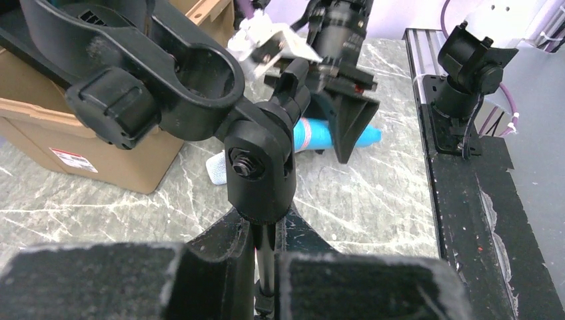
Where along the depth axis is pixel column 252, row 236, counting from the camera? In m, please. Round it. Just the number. 0.11
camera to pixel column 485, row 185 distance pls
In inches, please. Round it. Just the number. 17
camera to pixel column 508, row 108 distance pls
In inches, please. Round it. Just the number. 20
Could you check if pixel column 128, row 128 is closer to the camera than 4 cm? nope
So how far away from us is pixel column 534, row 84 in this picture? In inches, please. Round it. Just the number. 22
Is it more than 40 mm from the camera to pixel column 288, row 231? yep
